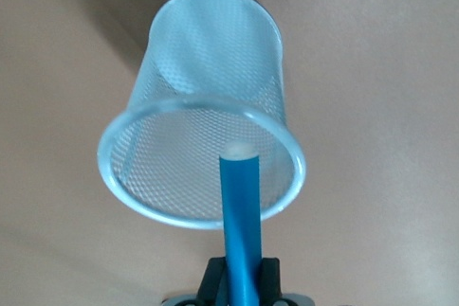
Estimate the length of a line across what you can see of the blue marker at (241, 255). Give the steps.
Real size ≈ 1.3 cm
Edges: (226, 256), (261, 255)
Size in the image = √((261 - 226)² + (256 - 255)²) = 35 px
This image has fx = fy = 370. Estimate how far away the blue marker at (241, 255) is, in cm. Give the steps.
Depth = focal length · real size / size in the image = 370 · 1.3 / 35 = 13.7 cm
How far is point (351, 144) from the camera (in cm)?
28.3
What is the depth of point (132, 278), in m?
0.454
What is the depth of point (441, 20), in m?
0.210
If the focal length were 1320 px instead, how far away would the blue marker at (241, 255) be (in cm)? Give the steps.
Depth = focal length · real size / size in the image = 1320 · 1.3 / 35 = 49.0 cm
